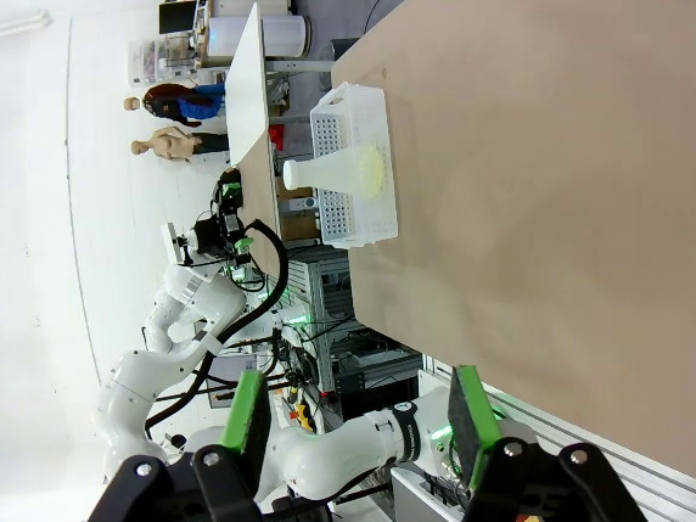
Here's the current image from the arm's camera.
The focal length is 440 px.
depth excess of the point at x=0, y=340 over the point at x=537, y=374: 2.56 meters
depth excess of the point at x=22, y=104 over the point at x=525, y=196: 2.56 meters
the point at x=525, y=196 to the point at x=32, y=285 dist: 4.02 meters
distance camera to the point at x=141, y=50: 3.48 meters
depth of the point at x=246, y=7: 3.32 meters
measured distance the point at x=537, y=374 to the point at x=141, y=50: 4.22 meters
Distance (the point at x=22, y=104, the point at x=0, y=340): 2.13 meters
